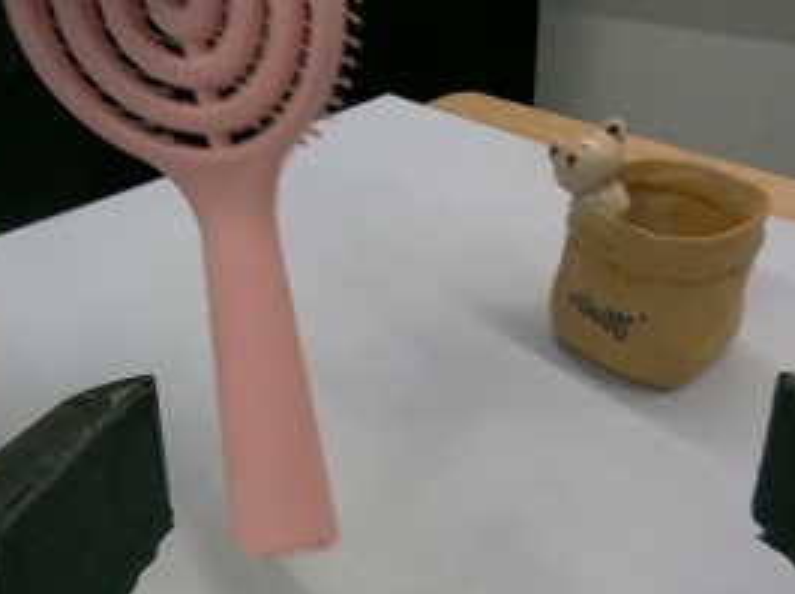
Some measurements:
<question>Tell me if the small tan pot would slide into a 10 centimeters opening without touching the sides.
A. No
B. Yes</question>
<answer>B</answer>
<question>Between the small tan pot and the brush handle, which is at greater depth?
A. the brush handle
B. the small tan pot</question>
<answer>B</answer>
